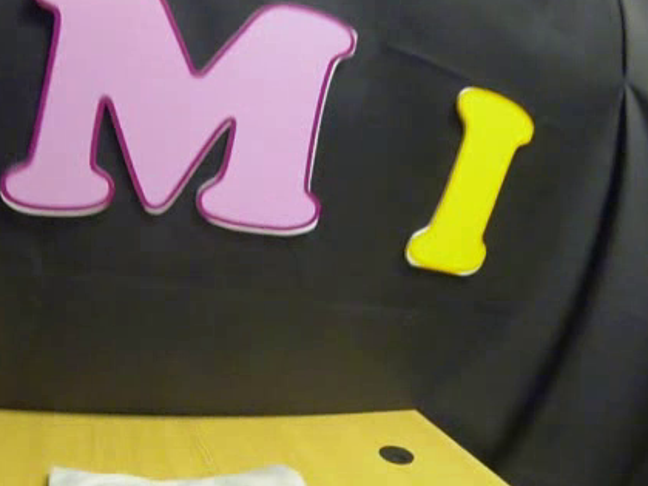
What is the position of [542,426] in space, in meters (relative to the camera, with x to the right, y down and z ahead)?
(0.474, 0.389, 0.887)

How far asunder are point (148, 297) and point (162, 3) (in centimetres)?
36.7

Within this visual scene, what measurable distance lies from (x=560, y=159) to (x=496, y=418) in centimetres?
55.7

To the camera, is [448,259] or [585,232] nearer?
[448,259]

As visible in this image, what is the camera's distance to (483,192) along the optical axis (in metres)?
0.69

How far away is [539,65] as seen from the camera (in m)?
0.68

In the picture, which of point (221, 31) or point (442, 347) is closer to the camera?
point (221, 31)

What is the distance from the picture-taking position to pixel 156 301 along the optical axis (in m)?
0.53

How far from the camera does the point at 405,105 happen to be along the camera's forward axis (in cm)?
59.1

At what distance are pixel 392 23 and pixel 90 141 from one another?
38.7 cm

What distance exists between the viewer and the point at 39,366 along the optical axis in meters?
0.49

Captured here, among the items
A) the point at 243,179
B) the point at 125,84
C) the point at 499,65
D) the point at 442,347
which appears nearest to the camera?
the point at 125,84

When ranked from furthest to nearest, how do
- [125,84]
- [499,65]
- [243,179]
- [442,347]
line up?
[442,347]
[499,65]
[243,179]
[125,84]

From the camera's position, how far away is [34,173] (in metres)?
0.42

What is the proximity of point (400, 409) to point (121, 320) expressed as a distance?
1.628 ft

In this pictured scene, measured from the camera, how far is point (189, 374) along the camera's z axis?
1.911 ft

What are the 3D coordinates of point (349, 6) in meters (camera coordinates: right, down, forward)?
(0.049, -0.315, 0.525)

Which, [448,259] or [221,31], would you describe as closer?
[221,31]

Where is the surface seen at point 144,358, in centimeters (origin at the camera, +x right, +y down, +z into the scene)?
(-21.4, 15.7, 54.7)

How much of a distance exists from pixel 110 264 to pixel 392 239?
0.35 metres

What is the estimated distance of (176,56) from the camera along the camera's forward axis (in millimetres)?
455

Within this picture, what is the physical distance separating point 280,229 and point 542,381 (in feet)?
2.26

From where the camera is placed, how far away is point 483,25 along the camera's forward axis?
24.21 inches
